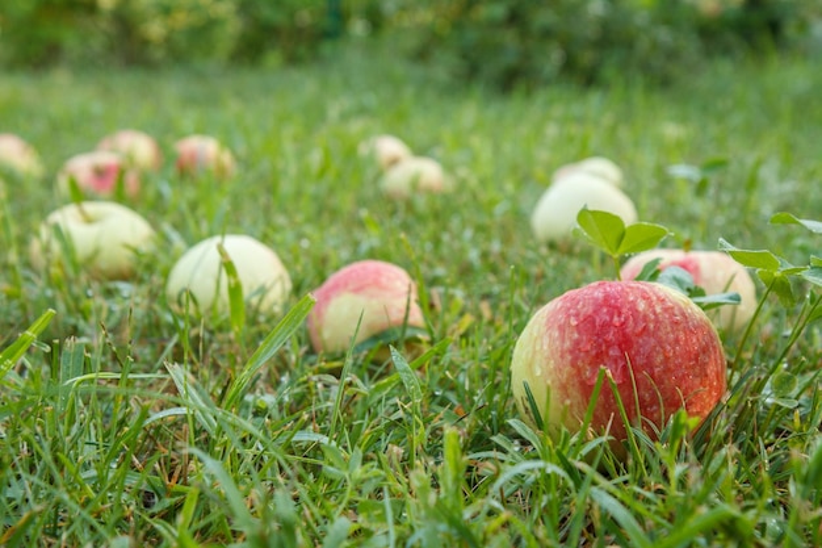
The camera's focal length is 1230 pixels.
Tell me if the green leaf near (x=268, y=350) is nearer to the camera than 660 mm. Write 1 for yes and 0 for no.

1

I need the actual distance from pixel (x=620, y=351) to the green leaf near (x=268, y=350), not the on-screen one.

136 mm

I'd like to know which is nearer the camera: pixel (x=214, y=318) or the yellow-green apple near (x=627, y=354).

the yellow-green apple near (x=627, y=354)

